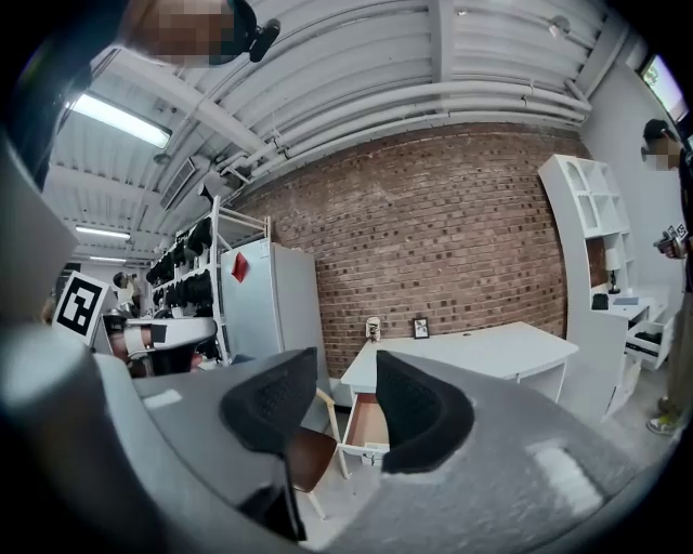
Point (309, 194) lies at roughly 146.0cm from the camera.
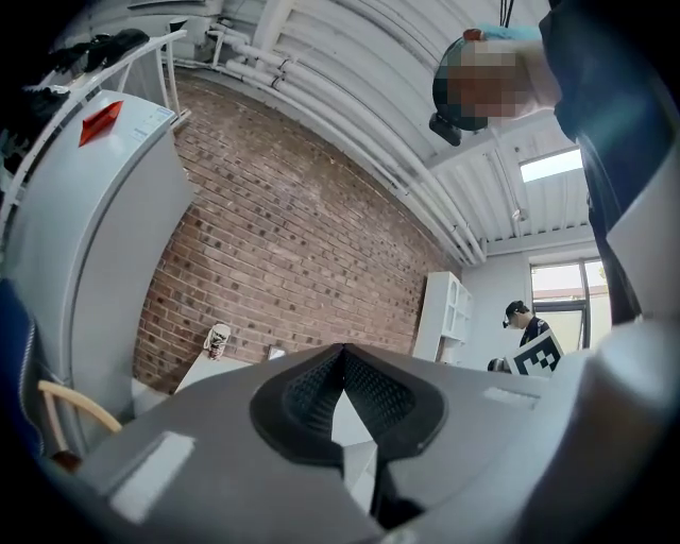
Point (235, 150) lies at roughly 78.6cm from the camera.
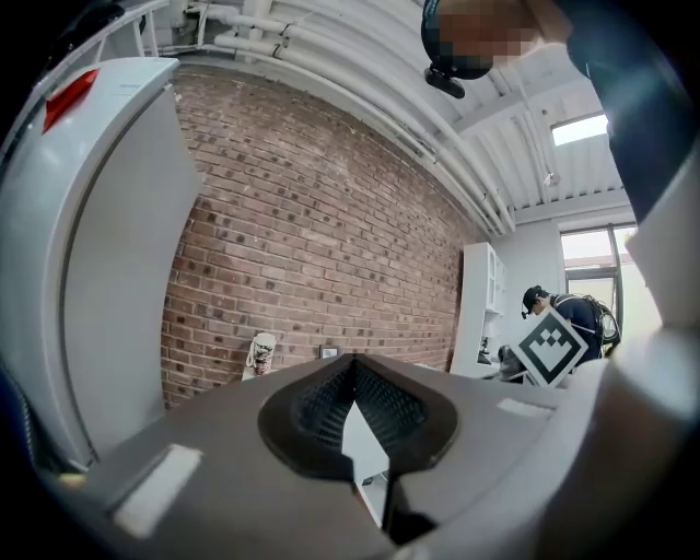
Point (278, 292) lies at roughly 72.2cm from the camera.
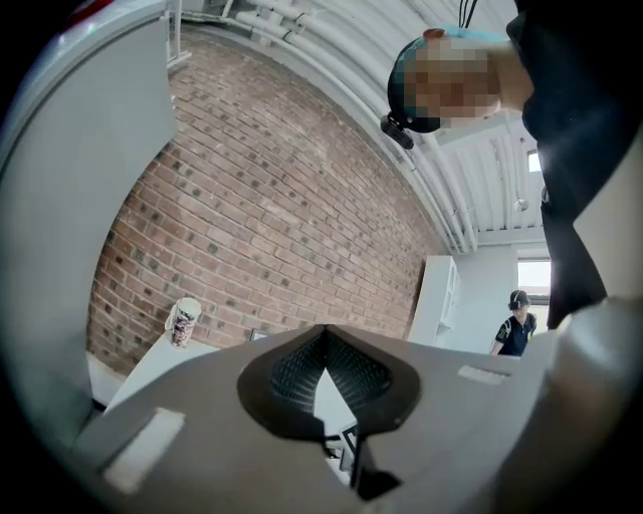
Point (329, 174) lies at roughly 84.3cm from the camera.
